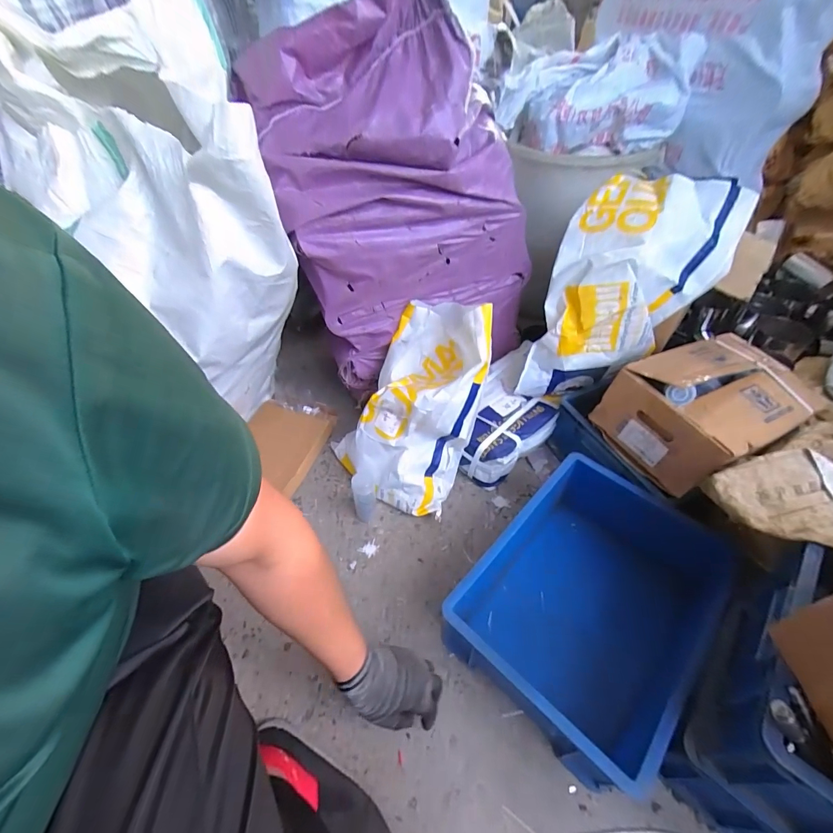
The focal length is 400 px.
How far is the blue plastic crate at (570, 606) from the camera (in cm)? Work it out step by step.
Endpoints: (445, 598), (656, 780)
Actual span ~ 45.3 cm
Span in pixels = sqrt((656 - 445)**2 + (780 - 598)**2) = 279 px
Distance = focal length * actual span / span in pixels = 400 * 45.3 / 279 = 64.9 cm
